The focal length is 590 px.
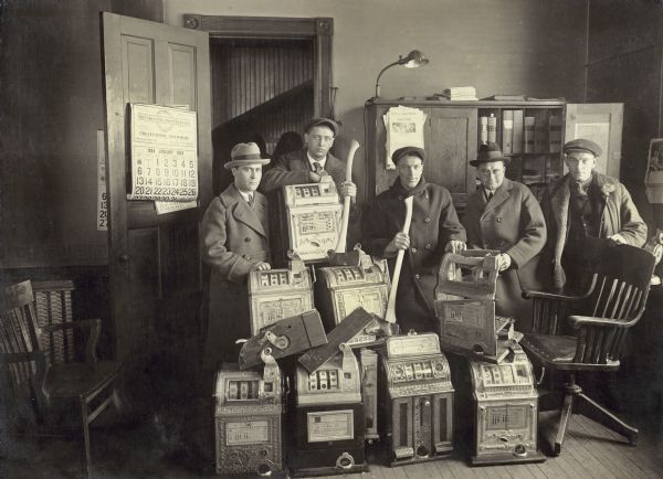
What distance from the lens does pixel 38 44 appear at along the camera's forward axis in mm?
3908

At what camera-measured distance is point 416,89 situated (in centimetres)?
502

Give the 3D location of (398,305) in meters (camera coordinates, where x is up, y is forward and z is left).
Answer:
(-0.42, 3.74, -0.42)

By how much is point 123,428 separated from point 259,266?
1.37 m

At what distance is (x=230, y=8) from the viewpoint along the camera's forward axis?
187 inches

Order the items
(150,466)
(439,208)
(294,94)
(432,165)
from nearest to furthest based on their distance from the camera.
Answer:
(150,466), (439,208), (432,165), (294,94)

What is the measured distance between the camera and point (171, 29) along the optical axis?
3.87 m

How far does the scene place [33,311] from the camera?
10.6ft

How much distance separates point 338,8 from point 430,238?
7.57 feet

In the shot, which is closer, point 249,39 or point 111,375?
point 111,375

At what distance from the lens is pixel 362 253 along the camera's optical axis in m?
3.43

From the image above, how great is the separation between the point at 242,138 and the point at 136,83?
10.9ft

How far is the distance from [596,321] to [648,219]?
163 centimetres

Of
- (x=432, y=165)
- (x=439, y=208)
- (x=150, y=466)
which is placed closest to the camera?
(x=150, y=466)

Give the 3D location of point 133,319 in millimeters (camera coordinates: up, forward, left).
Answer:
(-512, 3771, 1267)

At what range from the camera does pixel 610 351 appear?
3244mm

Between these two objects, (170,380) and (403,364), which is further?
(170,380)

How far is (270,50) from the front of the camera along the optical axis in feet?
22.5

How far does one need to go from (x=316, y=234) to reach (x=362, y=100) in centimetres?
192

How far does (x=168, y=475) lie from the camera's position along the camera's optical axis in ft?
10.1

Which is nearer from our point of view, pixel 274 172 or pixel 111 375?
pixel 111 375

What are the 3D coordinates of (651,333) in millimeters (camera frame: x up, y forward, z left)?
(-619, 3869, -2097)

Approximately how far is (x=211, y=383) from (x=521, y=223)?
2308 mm
